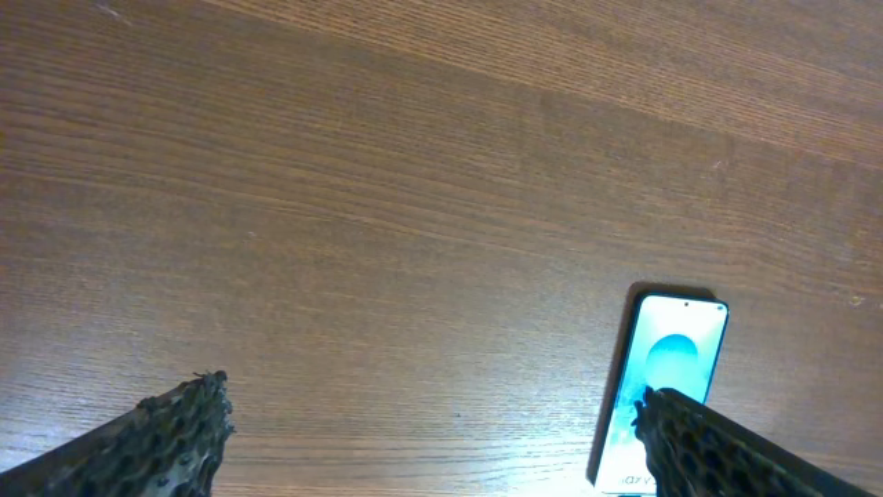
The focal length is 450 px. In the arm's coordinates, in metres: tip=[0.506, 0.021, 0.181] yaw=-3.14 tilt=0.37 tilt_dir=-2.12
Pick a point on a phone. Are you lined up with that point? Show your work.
Phone: at (679, 322)
Going straight down, the gripper lands at: (378, 262)
Gap right in the image ≈ 0.213 m
Gap up in the image ≈ -0.047 m
Image right, in the arm's axes = (cos(yaw), sin(yaw)) = (cos(-3.14), sin(-3.14)) = (-1.000, -0.002)
Image up, in the arm's axes = (-sin(yaw), cos(yaw)) = (0.002, -1.000)
Move = gap right * image right + gap up * image up = 0.213 * (-1.000, -0.002) + (-0.047) * (0.002, -1.000) = (-0.213, 0.047) m
Target = tip + move = (0.506, 0.021) + (-0.213, 0.047) = (0.293, 0.068) m
Distance to move = sqrt((-0.213)^2 + 0.047^2) = 0.218 m
Lined up (within 0.02 m)? 0.218 >= 0.02, so no
